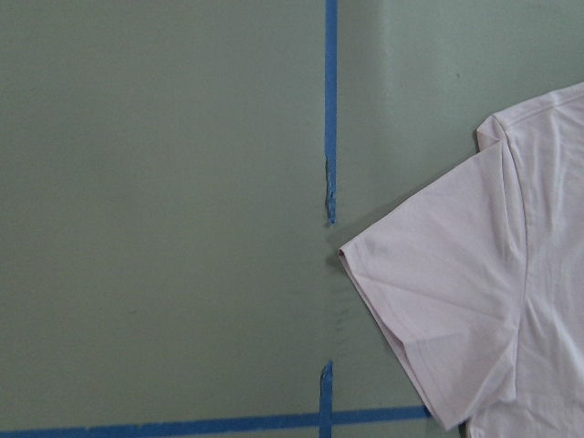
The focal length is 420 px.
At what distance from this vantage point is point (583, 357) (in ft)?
1.241

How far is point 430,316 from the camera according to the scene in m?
0.351

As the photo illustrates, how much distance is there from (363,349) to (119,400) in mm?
182

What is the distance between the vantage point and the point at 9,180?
29.0cm

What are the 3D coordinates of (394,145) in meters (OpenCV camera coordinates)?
(0.086, -0.064, 0.360)

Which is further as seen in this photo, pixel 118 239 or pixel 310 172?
pixel 310 172

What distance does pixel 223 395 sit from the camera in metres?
0.307

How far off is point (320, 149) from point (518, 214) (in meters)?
0.191

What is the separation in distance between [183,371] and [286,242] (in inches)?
4.73

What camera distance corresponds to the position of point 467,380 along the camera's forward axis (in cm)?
35.2

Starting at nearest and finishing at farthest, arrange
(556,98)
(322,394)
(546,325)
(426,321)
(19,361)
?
1. (19,361)
2. (322,394)
3. (426,321)
4. (546,325)
5. (556,98)

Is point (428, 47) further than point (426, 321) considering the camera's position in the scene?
Yes

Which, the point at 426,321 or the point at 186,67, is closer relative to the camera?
the point at 186,67

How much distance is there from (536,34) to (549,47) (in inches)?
0.76

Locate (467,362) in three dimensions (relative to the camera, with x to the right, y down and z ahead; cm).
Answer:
(14.6, 11.8, 35.4)

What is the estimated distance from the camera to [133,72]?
1.036ft

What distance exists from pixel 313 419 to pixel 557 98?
14.43 inches

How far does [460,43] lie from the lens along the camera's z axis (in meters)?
0.385

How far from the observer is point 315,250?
0.335m

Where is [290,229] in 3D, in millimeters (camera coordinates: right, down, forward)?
(-1, 6, 332)

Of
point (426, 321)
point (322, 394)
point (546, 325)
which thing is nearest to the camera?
point (322, 394)

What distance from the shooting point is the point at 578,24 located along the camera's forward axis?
420mm

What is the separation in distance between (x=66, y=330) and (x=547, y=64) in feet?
1.552
